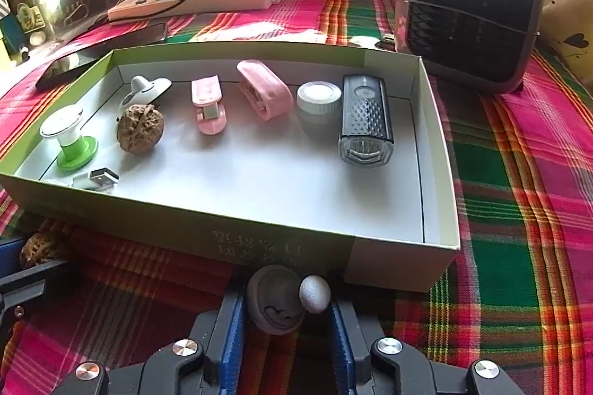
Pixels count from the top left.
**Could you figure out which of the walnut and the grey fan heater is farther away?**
It's the grey fan heater.

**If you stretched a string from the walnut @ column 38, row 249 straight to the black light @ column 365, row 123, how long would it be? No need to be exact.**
17 centimetres or so.

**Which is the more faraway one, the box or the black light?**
the black light

